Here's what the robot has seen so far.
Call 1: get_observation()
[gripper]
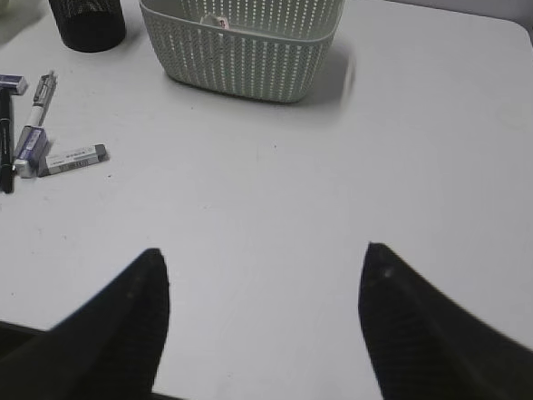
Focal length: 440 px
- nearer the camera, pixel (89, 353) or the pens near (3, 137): pixel (89, 353)
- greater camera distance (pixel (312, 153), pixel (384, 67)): pixel (384, 67)
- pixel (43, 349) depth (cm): 7.4
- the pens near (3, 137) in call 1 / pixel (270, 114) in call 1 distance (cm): 27.0
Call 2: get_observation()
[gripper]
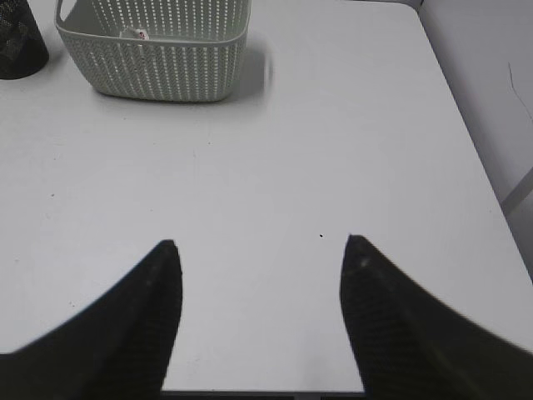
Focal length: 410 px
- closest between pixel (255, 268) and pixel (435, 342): pixel (435, 342)
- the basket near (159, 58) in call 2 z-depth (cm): 42.8
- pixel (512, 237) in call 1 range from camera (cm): 41.4
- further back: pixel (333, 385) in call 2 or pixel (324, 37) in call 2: pixel (324, 37) in call 2
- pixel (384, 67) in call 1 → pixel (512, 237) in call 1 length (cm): 25.7
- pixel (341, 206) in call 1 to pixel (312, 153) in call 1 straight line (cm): 7.1
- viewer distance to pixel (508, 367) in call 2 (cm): 6.1
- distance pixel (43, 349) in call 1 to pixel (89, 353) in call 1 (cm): 0.8
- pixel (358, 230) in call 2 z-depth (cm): 39.4
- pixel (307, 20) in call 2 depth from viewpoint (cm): 61.4
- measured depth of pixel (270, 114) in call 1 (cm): 49.3
